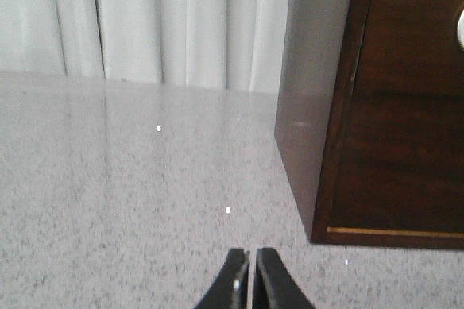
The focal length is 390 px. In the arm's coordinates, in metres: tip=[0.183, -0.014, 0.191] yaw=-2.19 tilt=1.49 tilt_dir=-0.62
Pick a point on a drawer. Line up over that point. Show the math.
Drawer: pixel (411, 54)
Where the gripper would land: below the picture
Error right in the picture ≈ 0.095 m
Error up in the picture ≈ 0.158 m
Picture right, in the arm's axes = (cos(yaw), sin(yaw)) = (cos(-2.19), sin(-2.19)) = (-0.580, -0.814)
Picture up, in the arm's axes = (-sin(yaw), cos(yaw)) = (0.814, -0.580)
Move = error right × picture right + error up × picture up = 0.095 × (-0.580, -0.814) + 0.158 × (0.814, -0.580) = (0.074, -0.169) m
New position = tip + move = (0.183, -0.014) + (0.074, -0.169) = (0.257, -0.183) m
Length of the move = √(0.074² + (-0.169)²) = 0.184 m
Already lined up (within 0.02 m)? 0.184 ≥ 0.02, so no
